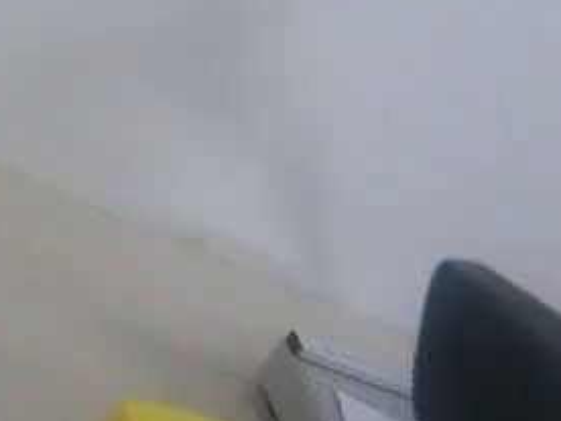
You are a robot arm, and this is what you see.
Using depth, how far is the point at (470, 312) from the point at (486, 57)?
=> 672 mm
Check if the point at (7, 35) is closer to camera than the point at (470, 312).
=> no
Please tell me the depth of the point at (501, 165) as seen from the camera.
=> 819 mm
I want to know how far the point at (486, 210) is from the camera.
=> 840 mm
What is the distance between the camera and the point at (535, 340)?
=> 101 mm
From the camera, how far is the point at (53, 96)?
=> 682 mm
Guess how far the point at (486, 57) is from the lens.
=> 758 mm
